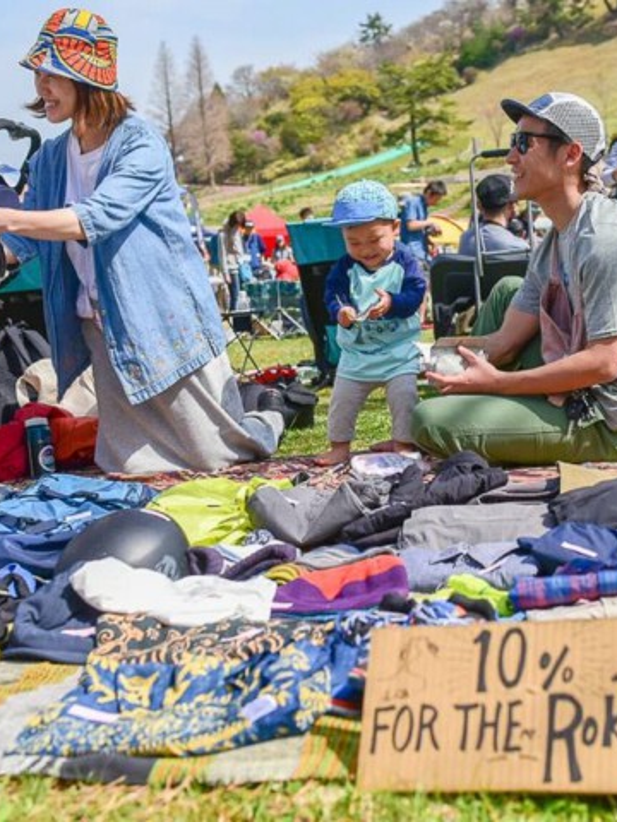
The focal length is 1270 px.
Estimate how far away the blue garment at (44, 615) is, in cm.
305.5
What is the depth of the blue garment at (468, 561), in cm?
328.9
